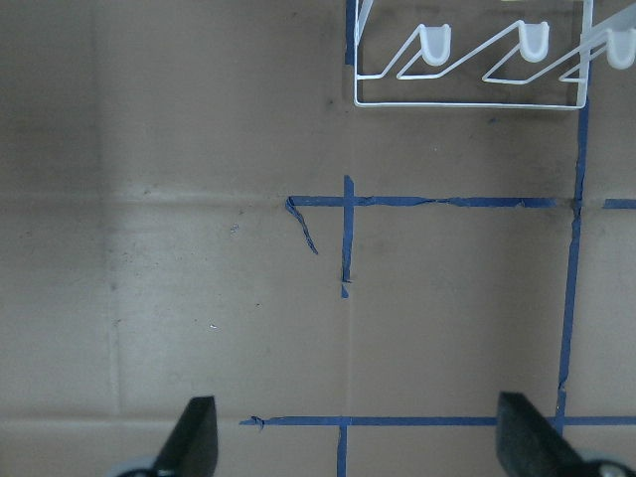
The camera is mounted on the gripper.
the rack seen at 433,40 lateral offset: 63 mm right
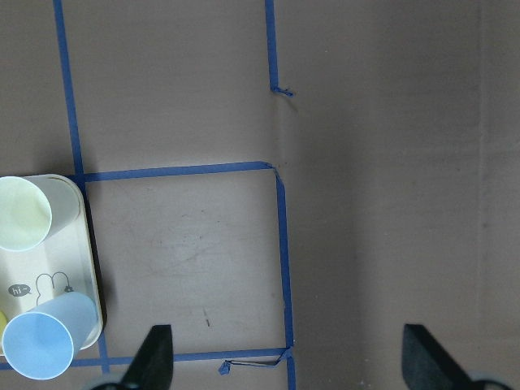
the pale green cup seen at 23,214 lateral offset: 302 mm left
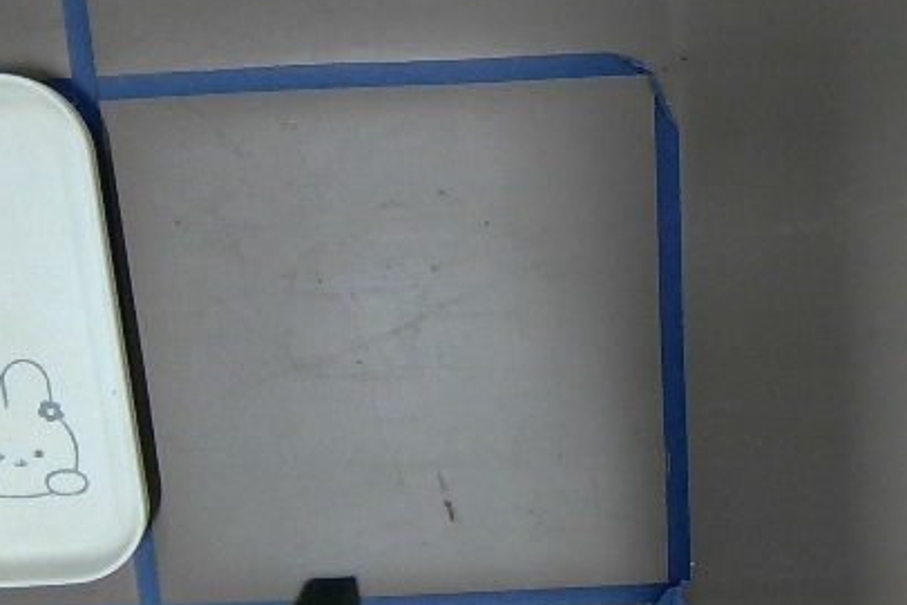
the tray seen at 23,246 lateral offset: 259 mm left
